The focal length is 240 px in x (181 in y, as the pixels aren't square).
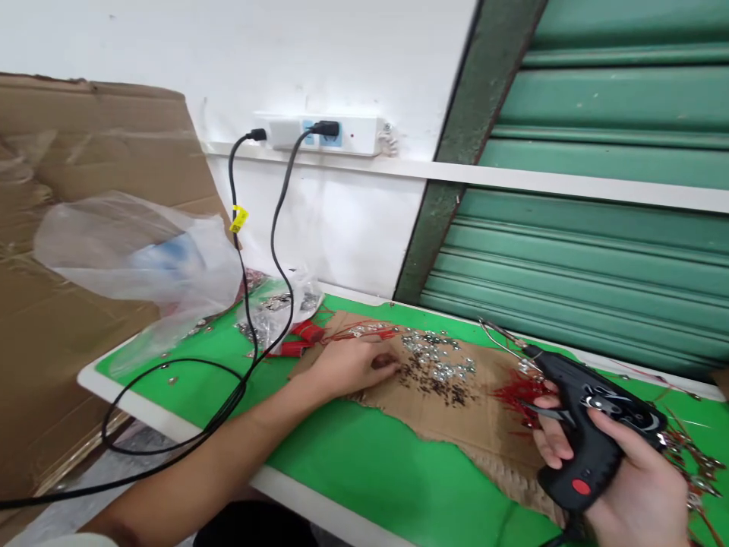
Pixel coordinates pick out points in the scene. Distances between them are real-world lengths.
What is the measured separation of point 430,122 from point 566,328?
53.5cm

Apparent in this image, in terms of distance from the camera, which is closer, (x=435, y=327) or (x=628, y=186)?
(x=628, y=186)

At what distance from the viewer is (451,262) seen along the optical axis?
0.455 m

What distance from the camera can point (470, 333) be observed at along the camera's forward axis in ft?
1.532

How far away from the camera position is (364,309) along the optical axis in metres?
0.493

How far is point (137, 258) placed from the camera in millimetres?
378

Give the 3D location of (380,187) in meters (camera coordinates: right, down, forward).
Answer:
(0.024, -0.172, 0.361)

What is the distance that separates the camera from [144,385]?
0.353 metres

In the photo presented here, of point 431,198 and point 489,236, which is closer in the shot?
point 431,198

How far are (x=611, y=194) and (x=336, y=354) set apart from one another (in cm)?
43.6

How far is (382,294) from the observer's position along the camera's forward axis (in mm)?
558

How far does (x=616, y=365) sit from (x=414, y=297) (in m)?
0.377

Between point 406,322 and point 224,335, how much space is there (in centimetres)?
35.0

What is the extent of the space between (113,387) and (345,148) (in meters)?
0.575

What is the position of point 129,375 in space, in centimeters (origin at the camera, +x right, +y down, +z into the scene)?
(-38.1, 22.1, 36.7)

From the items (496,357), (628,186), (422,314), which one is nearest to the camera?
(628,186)

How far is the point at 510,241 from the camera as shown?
392mm

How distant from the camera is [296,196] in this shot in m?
0.437

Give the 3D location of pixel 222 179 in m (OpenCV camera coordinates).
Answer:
(-0.281, -0.246, 0.462)

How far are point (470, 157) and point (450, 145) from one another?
0.032 m

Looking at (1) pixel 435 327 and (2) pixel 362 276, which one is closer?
(1) pixel 435 327

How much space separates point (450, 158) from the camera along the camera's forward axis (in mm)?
309

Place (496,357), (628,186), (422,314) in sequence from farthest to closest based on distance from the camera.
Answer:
(422,314), (496,357), (628,186)
